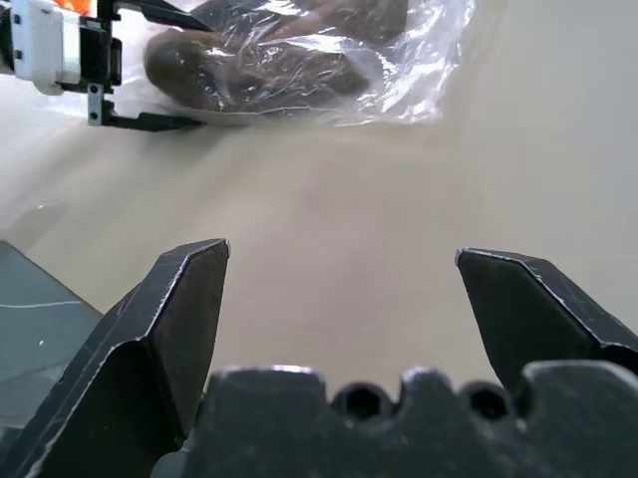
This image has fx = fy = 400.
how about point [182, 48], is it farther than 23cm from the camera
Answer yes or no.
yes
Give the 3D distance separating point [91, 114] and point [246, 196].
16cm
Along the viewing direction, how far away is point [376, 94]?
25cm
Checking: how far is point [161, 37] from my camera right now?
30cm
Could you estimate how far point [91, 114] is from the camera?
30cm
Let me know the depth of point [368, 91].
26cm
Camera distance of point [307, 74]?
27cm
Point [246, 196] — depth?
24cm
